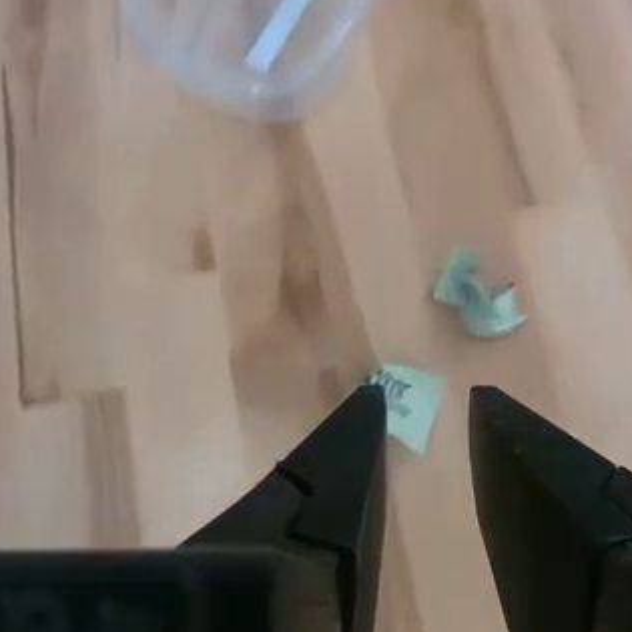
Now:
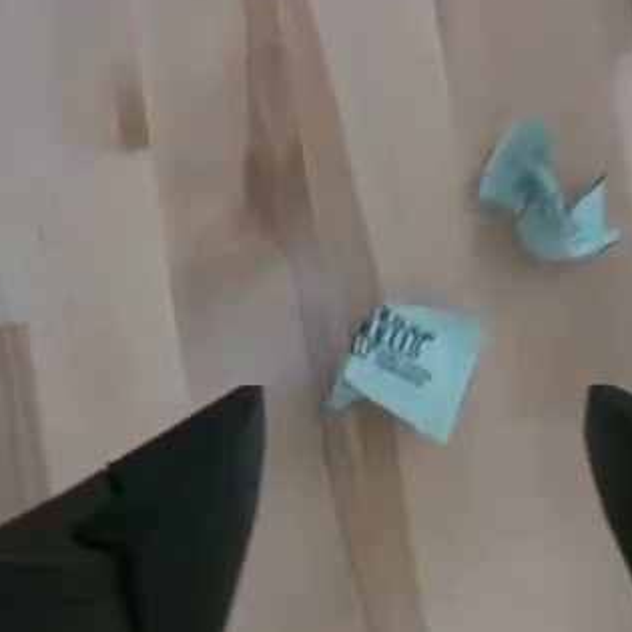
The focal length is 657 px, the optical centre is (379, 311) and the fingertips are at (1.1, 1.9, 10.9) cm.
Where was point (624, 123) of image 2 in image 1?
[523, 251]
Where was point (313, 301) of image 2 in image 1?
[329, 367]
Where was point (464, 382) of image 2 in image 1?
[432, 414]
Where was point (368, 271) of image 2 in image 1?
[365, 346]
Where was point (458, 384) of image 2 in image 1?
[429, 415]
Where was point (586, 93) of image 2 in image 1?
[498, 232]
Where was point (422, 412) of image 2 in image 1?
[407, 434]
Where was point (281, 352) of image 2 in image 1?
[307, 402]
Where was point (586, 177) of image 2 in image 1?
[501, 283]
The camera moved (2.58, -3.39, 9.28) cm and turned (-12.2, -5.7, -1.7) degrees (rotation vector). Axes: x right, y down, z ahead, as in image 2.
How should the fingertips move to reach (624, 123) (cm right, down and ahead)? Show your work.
Match in image 1: (523, 251)
Lens distortion: small, but there's too little parallax to triangulate reliably
Depth by eye ~ 18.7 cm
Right of the camera = (x - centre x) * depth / focal length = (624 - 379) * 18.7 / 657 = 7.0 cm
Down from the camera = (y - centre y) * depth / focal length = (123 - 311) * 18.7 / 657 = -5.4 cm
Offset = (right, down, depth) - fingertips = (7.0, -5.4, 18.7) - (1.1, 1.9, 10.9) = (5.9, -7.3, 7.8) cm
Would closing now pinch that exact spot? no
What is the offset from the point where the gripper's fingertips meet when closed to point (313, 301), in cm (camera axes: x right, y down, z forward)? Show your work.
Match in image 1: (329, 367)
Lens distortion: small
Without the rotation = (329, 367) rotated by (12.2, 5.7, 1.7) degrees = (395, 226)
Parallax in x = 395 - 313 = 82 px
Pixels from centre = 395 - 379 = 16 px
Depth = (focal length * move right - pixels from centre * move ahead) / parallax = (657 * 2.58 - 16 * 9.28) / 82 = (1695.06 - 148.48) / 82 = 1546.58 / 82 = 18.9 cm
Right of the camera = (x - centre x) * depth / focal length = (313 - 379) * 18.9 / 657 = -1.9 cm
Down from the camera = (y - centre y) * depth / focal length = (301 - 311) * 18.9 / 657 = -0.3 cm
Offset = (right, down, depth) - fingertips = (-1.9, -0.3, 18.9) - (1.1, 1.9, 10.9) = (-3.0, -2.2, 8.0) cm
Would closing now pinch that exact spot? no
